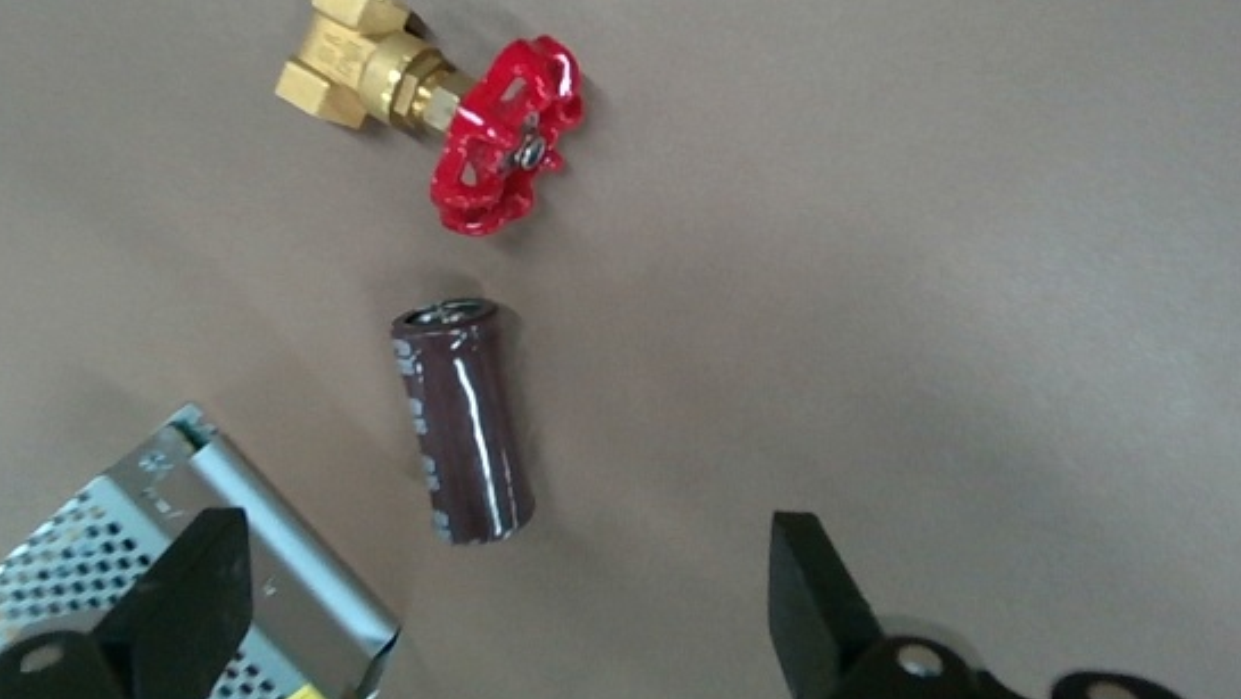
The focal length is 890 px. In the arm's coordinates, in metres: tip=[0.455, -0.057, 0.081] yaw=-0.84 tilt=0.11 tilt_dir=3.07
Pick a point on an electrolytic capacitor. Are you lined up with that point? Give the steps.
Electrolytic capacitor: pixel (461, 422)
Going straight down, the gripper lands at: (555, 387)
Gap right in the image ≈ -0.022 m
Gap up in the image ≈ 0.001 m
Image right, in the arm's axes = (cos(yaw), sin(yaw)) = (cos(-0.84), sin(-0.84)) = (0.667, -0.745)
Image up, in the arm's axes = (-sin(yaw), cos(yaw)) = (0.745, 0.667)
Move = gap right × image right + gap up × image up = -0.022 × (0.667, -0.745) + 0.001 × (0.745, 0.667) = (-0.014, 0.017) m
Goal = tip + move = (0.455, -0.057) + (-0.014, 0.017) = (0.441, -0.040) m
Length of the move = √((-0.014)² + 0.017²) = 0.022 m
Lined up (within 0.02 m)? 0.022 ≥ 0.02, so no
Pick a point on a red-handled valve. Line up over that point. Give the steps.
Red-handled valve: pixel (445, 103)
Going straight down, the gripper lands at: (555, 387)
Gap right in the image ≈ -0.022 m
Gap up in the image ≈ 0.084 m
Image right, in the arm's axes = (cos(yaw), sin(yaw)) = (cos(-0.84), sin(-0.84)) = (0.667, -0.745)
Image up, in the arm's axes = (-sin(yaw), cos(yaw)) = (0.745, 0.667)
Move = gap right × image right + gap up × image up = -0.022 × (0.667, -0.745) + 0.084 × (0.745, 0.667) = (0.048, 0.072) m
Goal = tip + move = (0.455, -0.057) + (0.048, 0.072) = (0.503, 0.015) m
Length of the move = √(0.048² + 0.072²) = 0.087 m
Lined up to begin with (within 0.02 m)? 0.087 ≥ 0.02, so no
